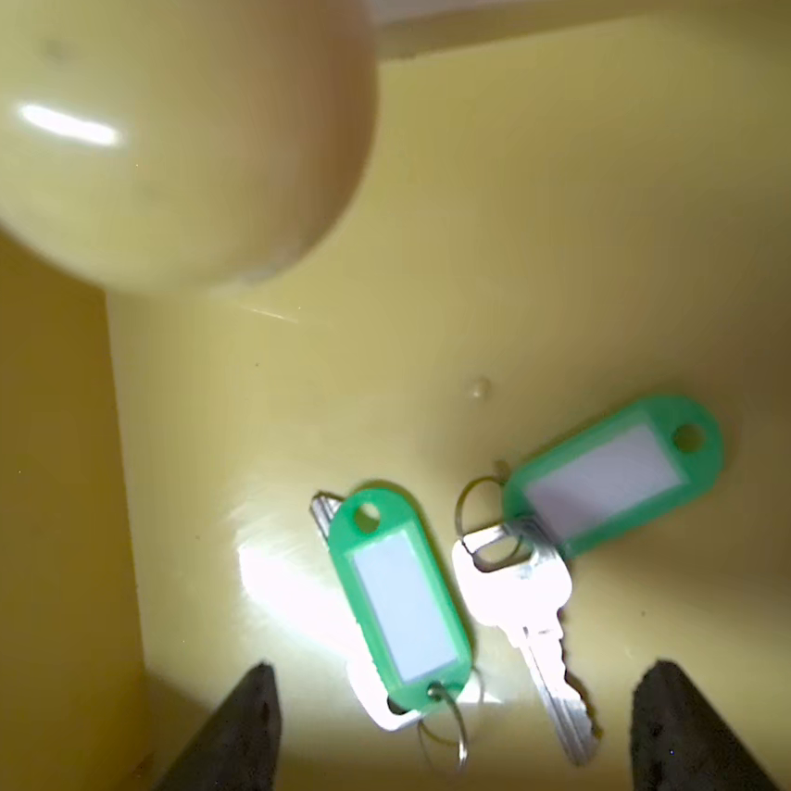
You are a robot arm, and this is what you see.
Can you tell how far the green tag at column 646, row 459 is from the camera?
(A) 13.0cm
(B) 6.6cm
A

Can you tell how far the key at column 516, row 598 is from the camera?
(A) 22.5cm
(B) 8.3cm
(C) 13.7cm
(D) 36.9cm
C

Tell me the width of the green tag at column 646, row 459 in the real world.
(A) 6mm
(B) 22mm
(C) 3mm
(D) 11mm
B

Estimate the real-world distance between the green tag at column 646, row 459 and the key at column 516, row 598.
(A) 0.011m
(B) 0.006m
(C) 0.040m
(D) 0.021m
C

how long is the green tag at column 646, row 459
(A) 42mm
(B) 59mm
A

